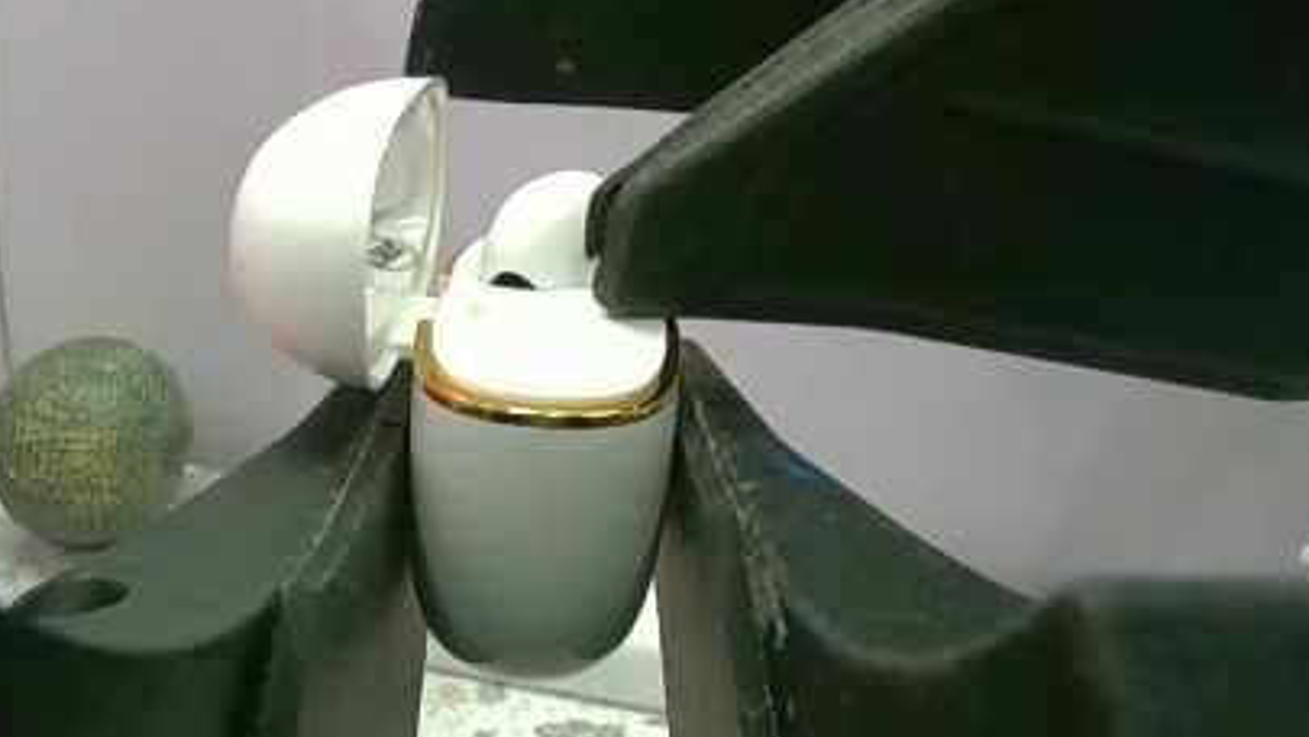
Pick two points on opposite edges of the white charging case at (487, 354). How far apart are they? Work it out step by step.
Physical size ≈ 5.1 cm
Edge pixels: (337, 95), (635, 610)
Size in pixels = √((635 − 337)² + (610 − 95)²) = 595 px
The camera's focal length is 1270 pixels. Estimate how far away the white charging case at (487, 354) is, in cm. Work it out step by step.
Distance from the camera = focal length × physical size ÷ size in pixels = 1270 × 5.1 ÷ 595 = 10.9 cm
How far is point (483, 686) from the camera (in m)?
0.672
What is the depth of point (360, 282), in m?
0.098
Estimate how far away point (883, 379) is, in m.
0.767
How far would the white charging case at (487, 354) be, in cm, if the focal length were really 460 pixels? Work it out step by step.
Distance from the camera = focal length × physical size ÷ size in pixels = 460 × 5.1 ÷ 595 = 3.9 cm
